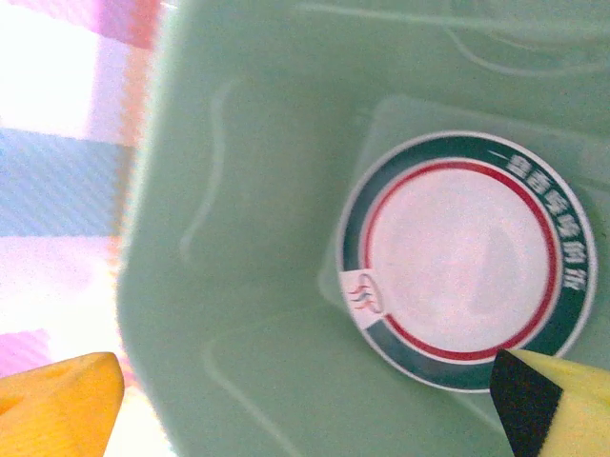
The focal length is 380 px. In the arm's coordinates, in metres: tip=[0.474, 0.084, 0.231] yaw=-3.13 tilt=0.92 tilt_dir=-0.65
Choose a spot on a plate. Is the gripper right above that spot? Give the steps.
Plate: at (467, 259)
Where the gripper would land: (538, 295)
Error right in the picture ≈ -0.044 m
Error up in the picture ≈ 0.022 m
Picture right, in the arm's axes = (cos(yaw), sin(yaw)) = (cos(-3.13), sin(-3.13)) = (-1.000, -0.012)
Picture up, in the arm's axes = (-sin(yaw), cos(yaw)) = (0.012, -1.000)
Move = error right × picture right + error up × picture up = -0.044 × (-1.000, -0.012) + 0.022 × (0.012, -1.000) = (0.044, -0.021) m
Goal = tip + move = (0.474, 0.084) + (0.044, -0.021) = (0.518, 0.063) m
Length of the move = √(0.044² + (-0.021)²) = 0.049 m
Lined up (within 0.02 m)? 0.049 ≥ 0.02, so no
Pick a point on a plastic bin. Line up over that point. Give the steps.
Plastic bin: at (280, 97)
Where the gripper would land: (538, 295)
Error right in the picture ≈ -0.131 m
Error up in the picture ≈ 0.139 m
Picture right, in the arm's axes = (cos(yaw), sin(yaw)) = (cos(-3.13), sin(-3.13)) = (-1.000, -0.012)
Picture up, in the arm's axes = (-sin(yaw), cos(yaw)) = (0.012, -1.000)
Move = error right × picture right + error up × picture up = -0.131 × (-1.000, -0.012) + 0.139 × (0.012, -1.000) = (0.133, -0.137) m
Goal = tip + move = (0.474, 0.084) + (0.133, -0.137) = (0.607, -0.053) m
Length of the move = √(0.133² + (-0.137)²) = 0.191 m
Already lined up (within 0.02 m)? 0.191 ≥ 0.02, so no
